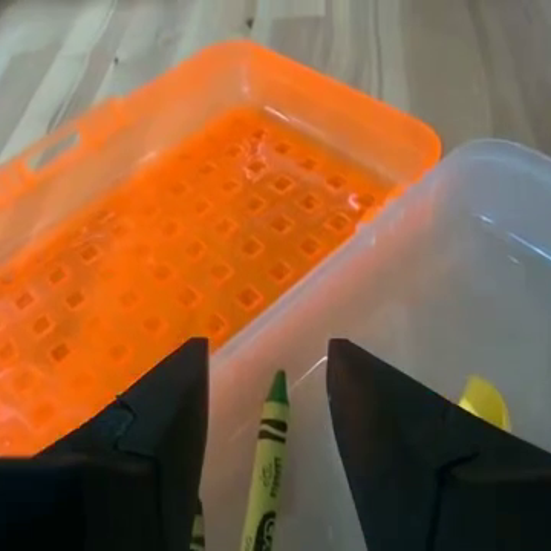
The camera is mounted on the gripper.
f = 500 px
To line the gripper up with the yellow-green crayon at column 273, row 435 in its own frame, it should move 3 millimeters to the right and 44 millimeters down.
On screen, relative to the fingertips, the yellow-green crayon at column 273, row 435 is lower.
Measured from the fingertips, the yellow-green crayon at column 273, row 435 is 55 millimeters away.
